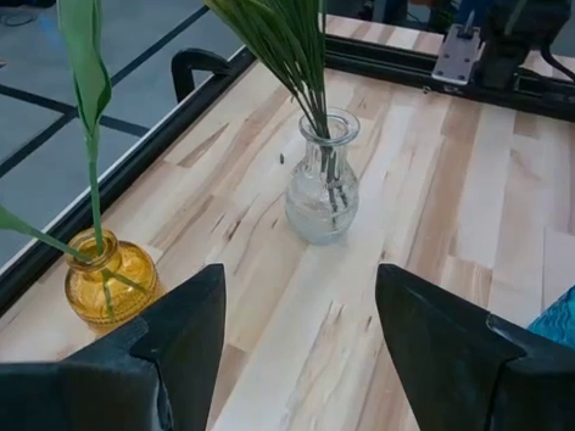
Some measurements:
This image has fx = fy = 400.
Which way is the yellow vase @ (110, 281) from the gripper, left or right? left
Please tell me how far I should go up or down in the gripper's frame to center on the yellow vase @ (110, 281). 81 mm down
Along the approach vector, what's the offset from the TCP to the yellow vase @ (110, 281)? 144 mm
